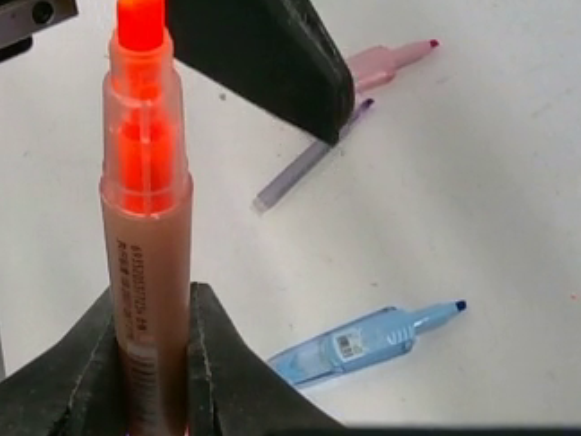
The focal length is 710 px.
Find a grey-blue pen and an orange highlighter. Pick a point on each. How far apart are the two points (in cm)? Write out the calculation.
Grey-blue pen: pixel (382, 336), depth ≈ 38.5 cm
Orange highlighter: pixel (147, 189), depth ≈ 7.7 cm
Gap in the image plane ≈ 12.8 cm
Depth gap = 38.5 − 7.7 = 30.8 cm
Distance = √(gap in the image plane² + depth gap²) = √(12.8² + 30.8²) = 33.4 cm
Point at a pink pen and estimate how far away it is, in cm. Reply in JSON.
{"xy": [375, 67], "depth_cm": 47.1}
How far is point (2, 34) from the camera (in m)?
0.175
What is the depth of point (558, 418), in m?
0.349
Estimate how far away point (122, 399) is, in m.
0.118
